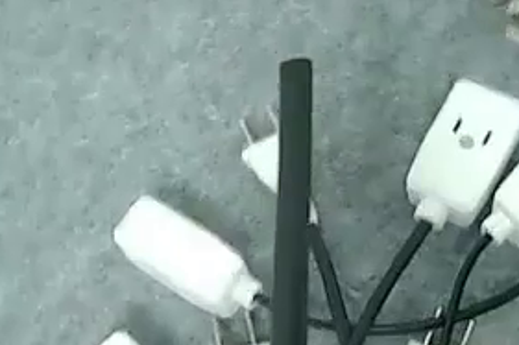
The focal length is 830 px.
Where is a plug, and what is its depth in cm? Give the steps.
Position in the image: (473, 133)
Edges: (429, 222), (495, 91)
Size in pixels = √((495 - 429)² + (222 - 91)²) = 147 px
Physical size ≈ 5.6 cm
Depth = focal length · physical size / size in pixels = 830 · 5.6 / 147 = 31.6 cm
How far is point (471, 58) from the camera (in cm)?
34.2
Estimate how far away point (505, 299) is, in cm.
30.7
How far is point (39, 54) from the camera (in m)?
0.377
